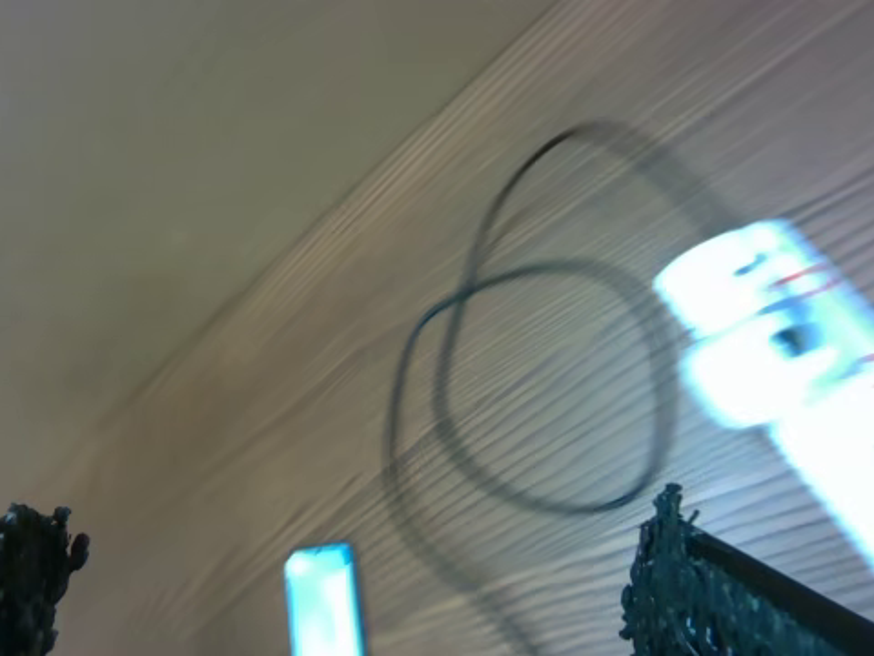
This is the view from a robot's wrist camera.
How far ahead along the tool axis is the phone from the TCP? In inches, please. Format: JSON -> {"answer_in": 10.5}
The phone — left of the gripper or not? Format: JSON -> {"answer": true}
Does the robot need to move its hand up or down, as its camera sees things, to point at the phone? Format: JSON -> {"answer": "down"}
